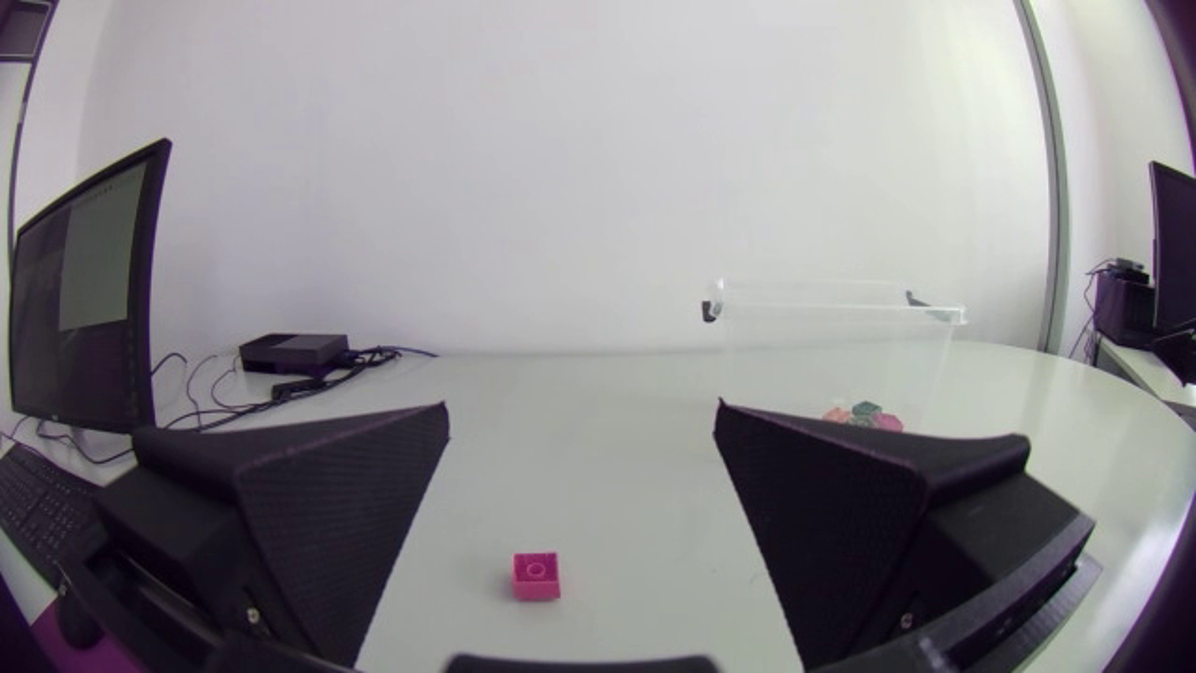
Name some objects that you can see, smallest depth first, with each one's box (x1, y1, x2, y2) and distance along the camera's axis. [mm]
- pink toy brick: [512, 551, 561, 600]; 248 mm
- clear plastic box: [705, 279, 966, 430]; 347 mm

